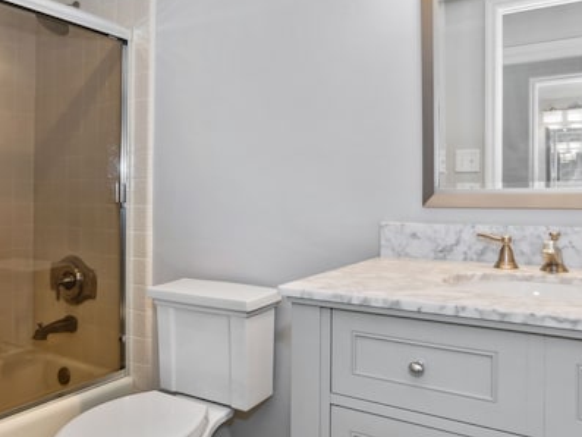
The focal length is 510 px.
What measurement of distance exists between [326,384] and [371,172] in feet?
2.54

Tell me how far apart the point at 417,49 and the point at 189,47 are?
37.4 inches

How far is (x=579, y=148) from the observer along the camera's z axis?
1445 mm

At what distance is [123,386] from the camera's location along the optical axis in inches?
86.0

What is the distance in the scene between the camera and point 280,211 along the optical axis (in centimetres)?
186

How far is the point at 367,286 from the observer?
114 centimetres

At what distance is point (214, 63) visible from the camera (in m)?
2.00

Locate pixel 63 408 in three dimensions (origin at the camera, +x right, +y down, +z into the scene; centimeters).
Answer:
(-86, 72, 187)

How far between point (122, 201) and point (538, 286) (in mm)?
1659

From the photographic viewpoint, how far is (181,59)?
6.84 ft

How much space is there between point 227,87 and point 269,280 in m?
0.77

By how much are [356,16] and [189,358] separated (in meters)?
1.31

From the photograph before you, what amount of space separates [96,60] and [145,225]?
29.5 inches

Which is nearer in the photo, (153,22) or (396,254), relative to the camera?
(396,254)

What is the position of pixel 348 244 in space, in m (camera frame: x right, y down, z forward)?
(0.19, 0.09, 1.73)

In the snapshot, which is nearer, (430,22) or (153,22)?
(430,22)

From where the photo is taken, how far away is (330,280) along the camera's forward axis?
1209mm

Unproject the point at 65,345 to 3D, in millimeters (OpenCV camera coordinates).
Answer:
(-937, 526, 2042)

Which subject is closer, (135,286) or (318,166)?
(318,166)

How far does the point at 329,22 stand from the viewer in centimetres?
174

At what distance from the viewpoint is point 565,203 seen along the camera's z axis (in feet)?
4.73
